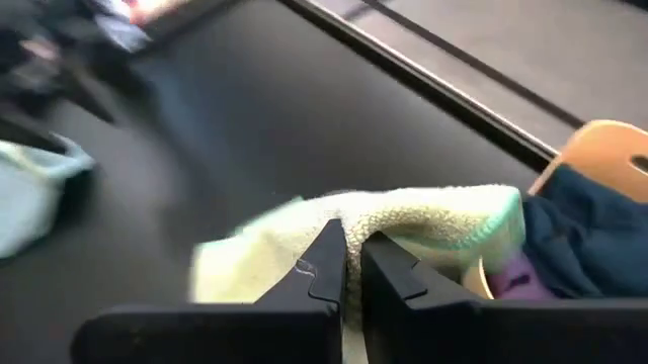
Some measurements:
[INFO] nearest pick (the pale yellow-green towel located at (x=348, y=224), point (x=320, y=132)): the pale yellow-green towel located at (x=348, y=224)
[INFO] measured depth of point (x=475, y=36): 71.8 inches
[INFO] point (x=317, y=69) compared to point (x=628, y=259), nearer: point (x=628, y=259)
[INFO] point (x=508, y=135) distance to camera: 19.9 inches
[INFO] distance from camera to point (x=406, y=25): 74.8 inches
